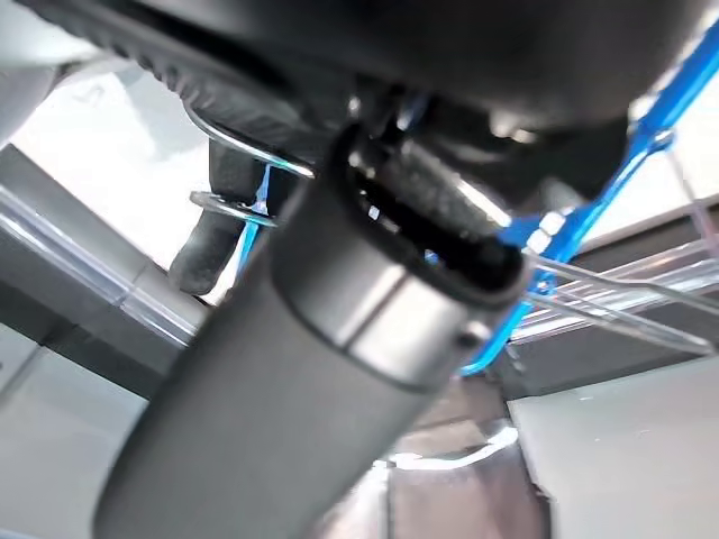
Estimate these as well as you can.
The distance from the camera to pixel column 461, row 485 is 1004 millimeters.
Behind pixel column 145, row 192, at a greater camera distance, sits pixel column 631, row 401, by 98 millimeters.
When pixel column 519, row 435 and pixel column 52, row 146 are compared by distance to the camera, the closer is pixel column 52, row 146.
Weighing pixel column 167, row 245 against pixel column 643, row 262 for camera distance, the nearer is pixel column 643, row 262.
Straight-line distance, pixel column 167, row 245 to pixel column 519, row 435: 868 millimeters.
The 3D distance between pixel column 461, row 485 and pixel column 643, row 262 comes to 795 millimeters.
